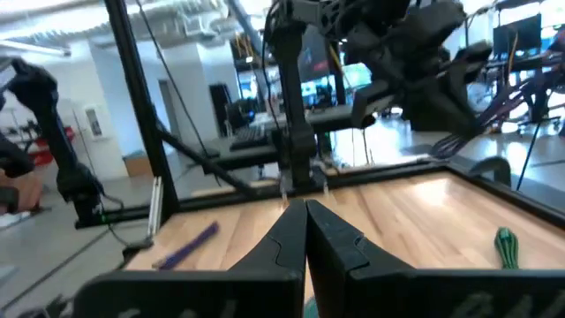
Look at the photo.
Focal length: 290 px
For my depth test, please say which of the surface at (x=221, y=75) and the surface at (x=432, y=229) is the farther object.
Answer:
the surface at (x=221, y=75)
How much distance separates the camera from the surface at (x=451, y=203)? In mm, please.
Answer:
about 562 millimetres
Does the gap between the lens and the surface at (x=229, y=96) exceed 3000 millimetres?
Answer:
yes
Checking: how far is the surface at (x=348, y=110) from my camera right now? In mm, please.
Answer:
about 1205 millimetres
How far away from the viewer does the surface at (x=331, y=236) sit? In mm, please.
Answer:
about 75 millimetres
